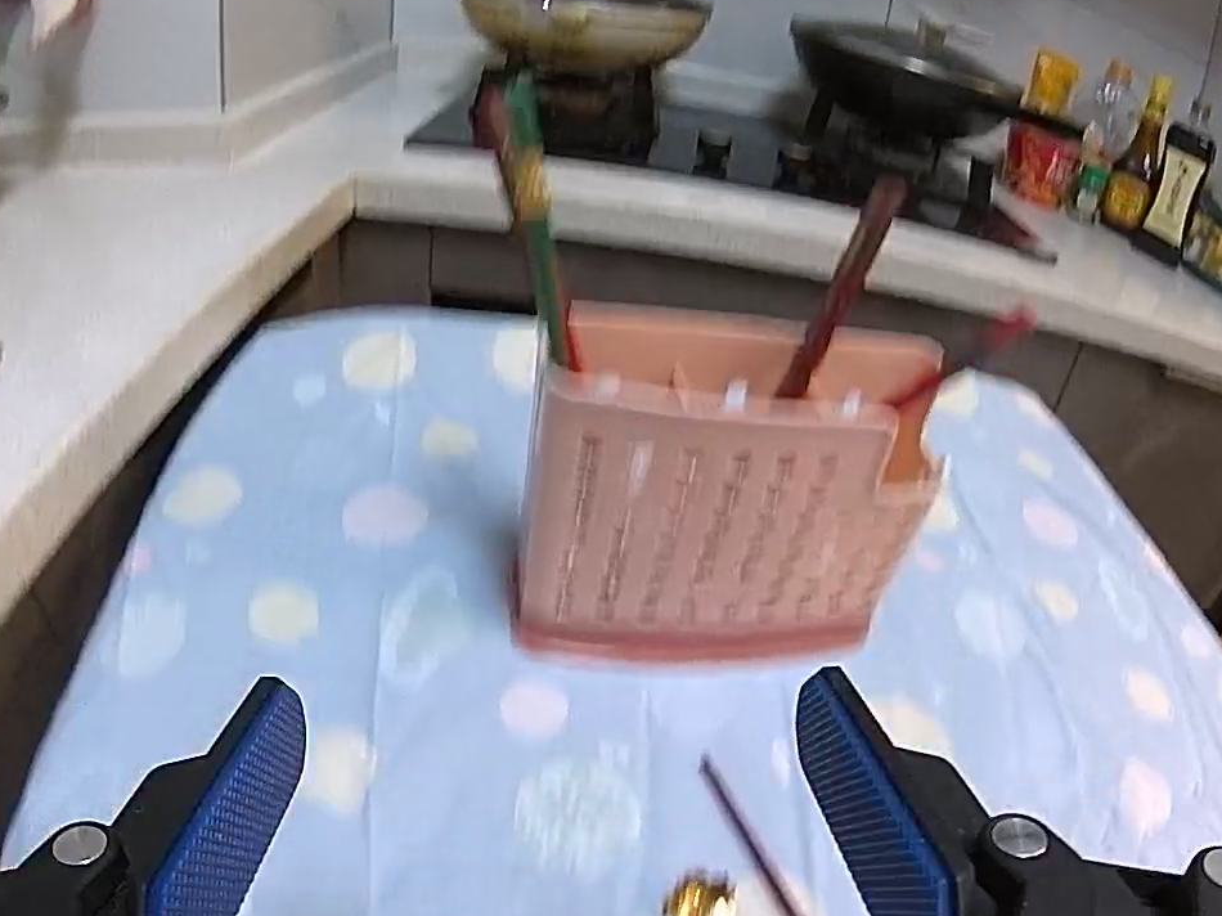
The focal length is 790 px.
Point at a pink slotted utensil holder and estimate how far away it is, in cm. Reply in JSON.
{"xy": [696, 516], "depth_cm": 30.9}
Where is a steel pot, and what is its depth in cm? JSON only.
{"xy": [567, 17], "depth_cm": 76.6}
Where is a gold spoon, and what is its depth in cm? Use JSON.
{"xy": [704, 899], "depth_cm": 26.3}
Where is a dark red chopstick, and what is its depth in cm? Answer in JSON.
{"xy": [760, 858], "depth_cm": 28.3}
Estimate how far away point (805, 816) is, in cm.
30.0
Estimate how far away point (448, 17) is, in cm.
112.8
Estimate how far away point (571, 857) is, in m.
0.280
